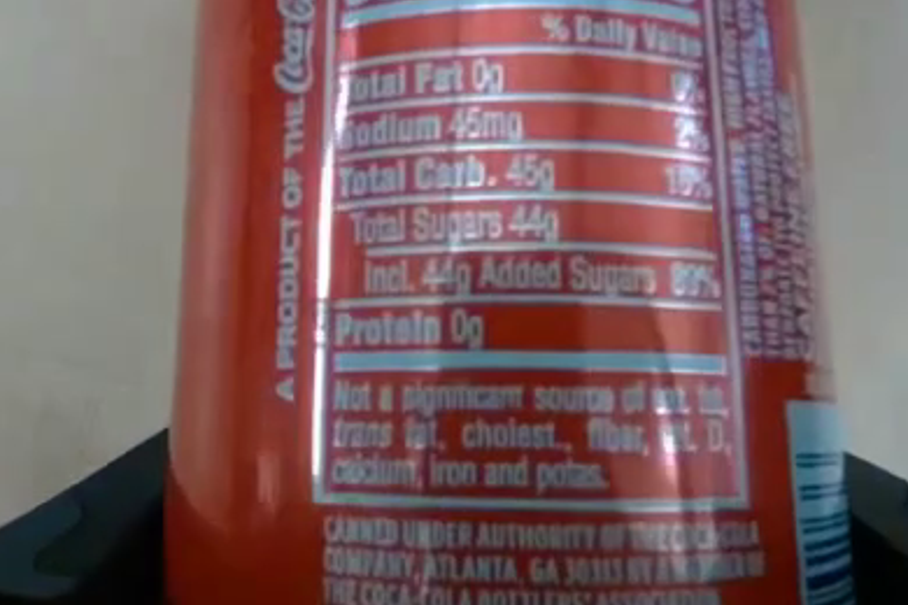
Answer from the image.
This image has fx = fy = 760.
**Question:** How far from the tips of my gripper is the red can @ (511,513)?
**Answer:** 0.054 m

